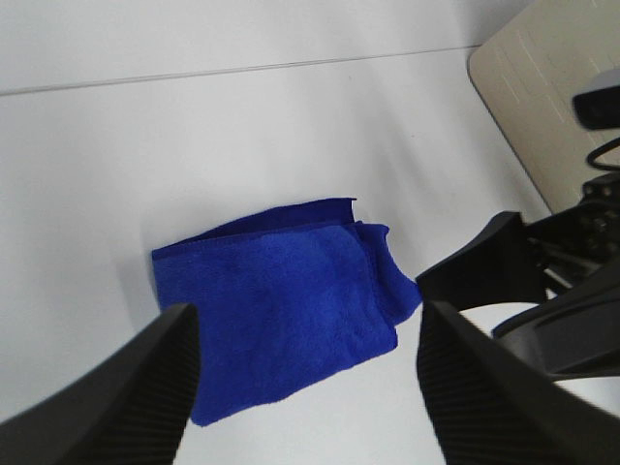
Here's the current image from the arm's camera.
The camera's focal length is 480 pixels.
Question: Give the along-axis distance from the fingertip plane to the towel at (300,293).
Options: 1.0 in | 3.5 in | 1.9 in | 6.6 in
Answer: 6.6 in

